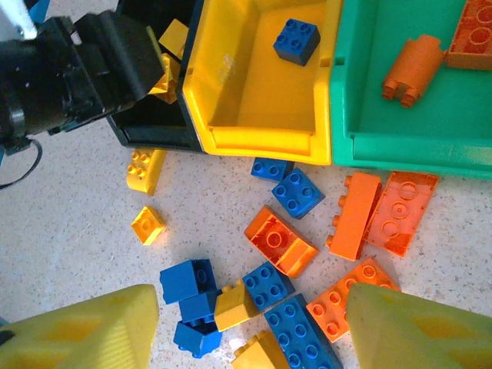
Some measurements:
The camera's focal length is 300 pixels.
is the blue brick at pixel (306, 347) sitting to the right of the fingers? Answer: yes
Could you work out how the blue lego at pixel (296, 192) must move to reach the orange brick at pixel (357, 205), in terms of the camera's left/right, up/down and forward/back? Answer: right: 3.9 cm, then down: 0.9 cm, then back: 3.5 cm
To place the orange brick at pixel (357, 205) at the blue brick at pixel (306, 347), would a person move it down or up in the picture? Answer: down
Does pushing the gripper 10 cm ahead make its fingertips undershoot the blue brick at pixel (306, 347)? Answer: no
